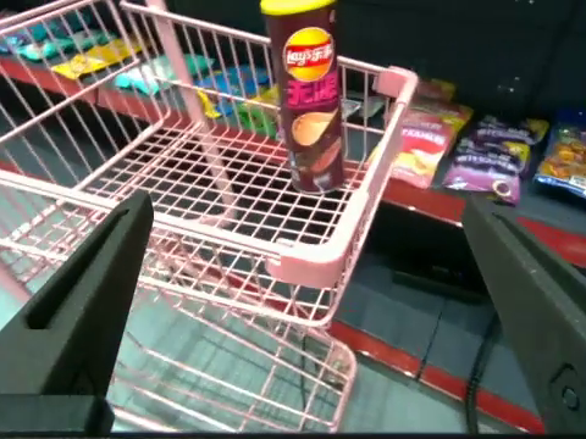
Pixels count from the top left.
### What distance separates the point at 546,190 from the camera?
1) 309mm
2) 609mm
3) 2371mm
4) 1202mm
2) 609mm

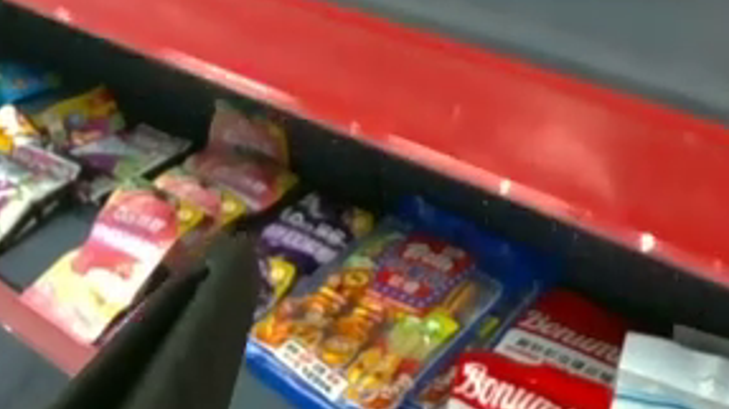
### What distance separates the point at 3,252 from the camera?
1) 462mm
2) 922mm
2) 922mm

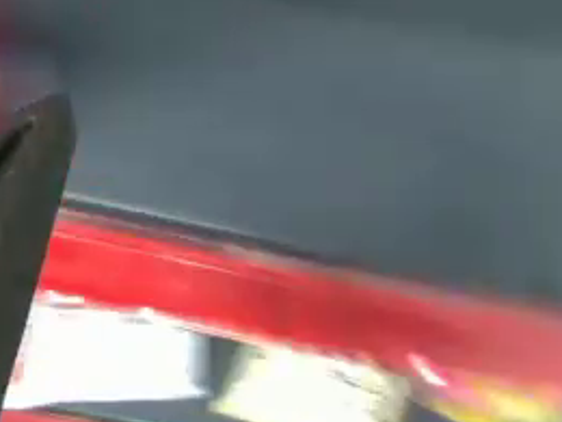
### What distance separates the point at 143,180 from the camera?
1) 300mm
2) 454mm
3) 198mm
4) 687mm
1) 300mm

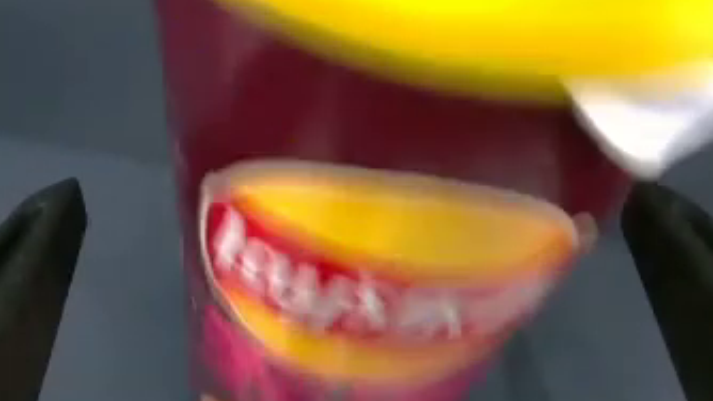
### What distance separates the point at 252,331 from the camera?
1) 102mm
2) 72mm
1) 102mm

